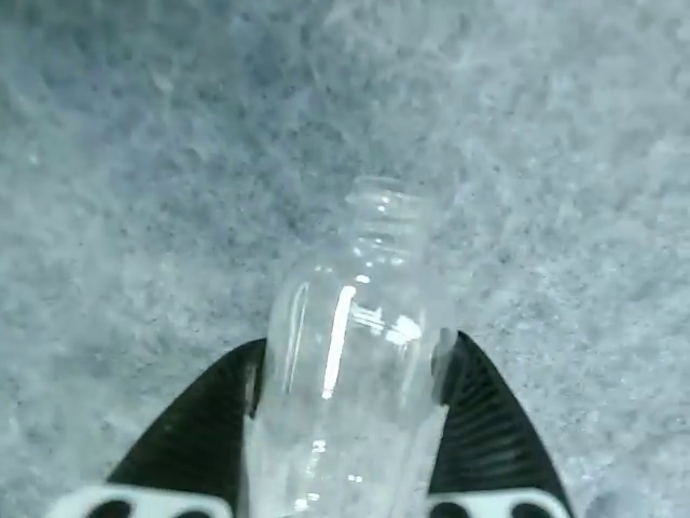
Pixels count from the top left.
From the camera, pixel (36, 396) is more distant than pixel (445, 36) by 24 mm.
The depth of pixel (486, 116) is 133 mm.
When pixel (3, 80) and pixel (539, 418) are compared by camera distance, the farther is pixel (539, 418).
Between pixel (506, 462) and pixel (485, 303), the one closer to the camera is pixel (506, 462).
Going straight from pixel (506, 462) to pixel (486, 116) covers 89 mm.
